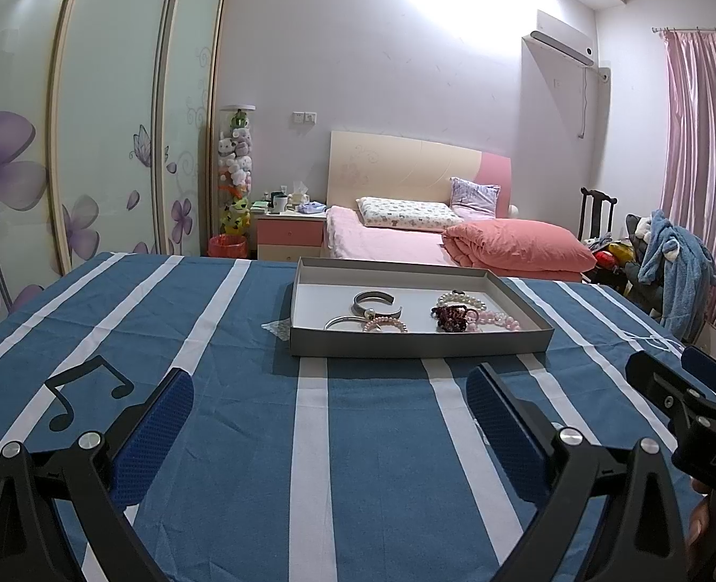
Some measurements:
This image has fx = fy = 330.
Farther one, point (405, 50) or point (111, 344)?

Point (405, 50).

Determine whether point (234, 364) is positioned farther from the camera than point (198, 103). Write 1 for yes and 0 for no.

0

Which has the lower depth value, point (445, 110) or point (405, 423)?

Point (405, 423).

